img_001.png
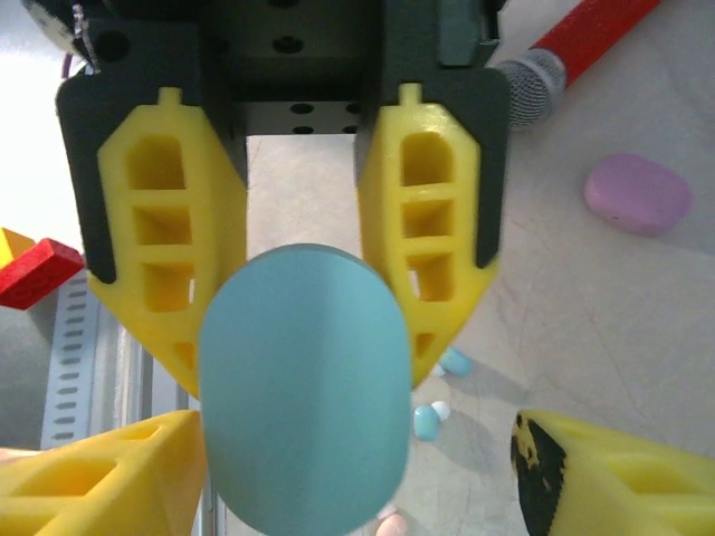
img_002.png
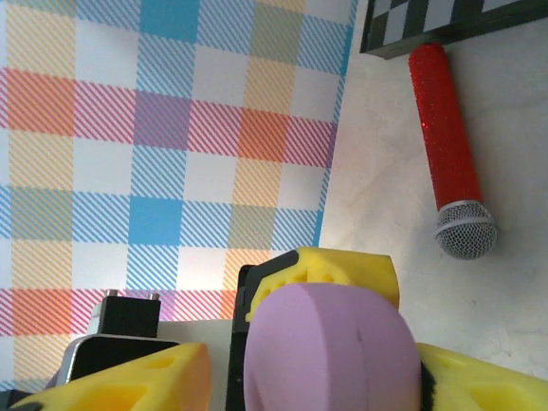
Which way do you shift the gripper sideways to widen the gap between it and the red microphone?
left
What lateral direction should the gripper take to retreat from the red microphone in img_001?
left
